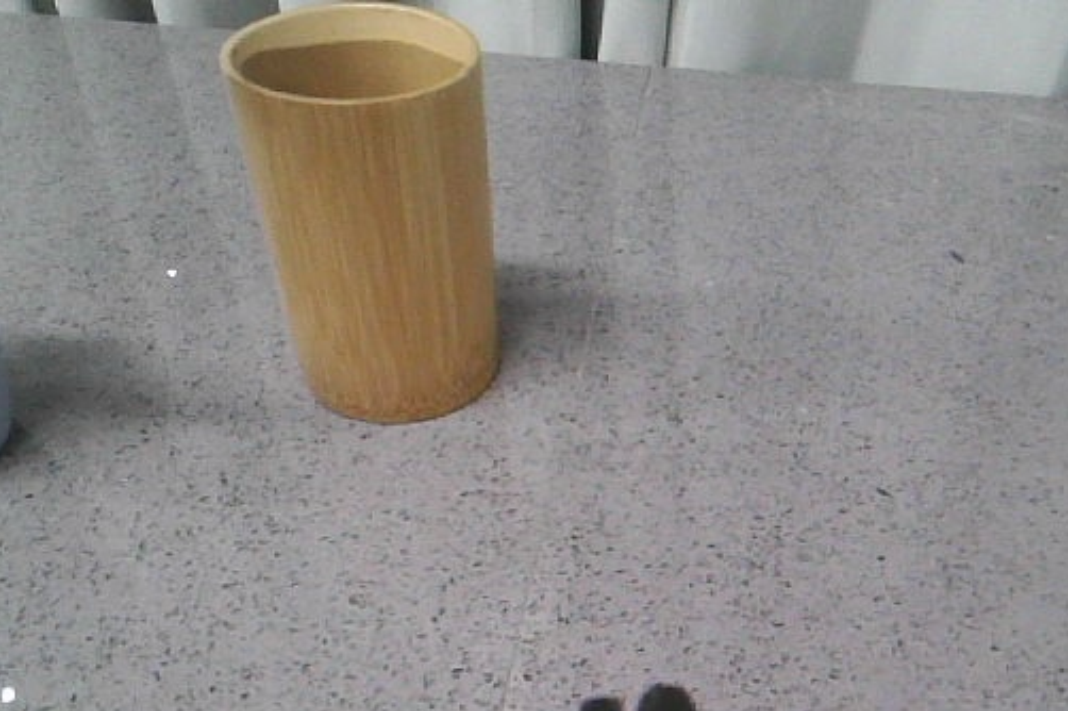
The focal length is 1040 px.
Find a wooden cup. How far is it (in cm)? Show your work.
Position in the image: (409, 352)
Edge pixels: (269, 238), (487, 180)
Apparent size = √((487 - 269)² + (238 - 180)²) = 226 px
Physical size ≈ 7.4 cm
Depth = focal length × physical size / apparent size = 1040 × 7.4 / 226 = 34.1 cm
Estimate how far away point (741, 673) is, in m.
0.328
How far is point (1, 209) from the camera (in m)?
0.505
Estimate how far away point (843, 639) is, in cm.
33.9
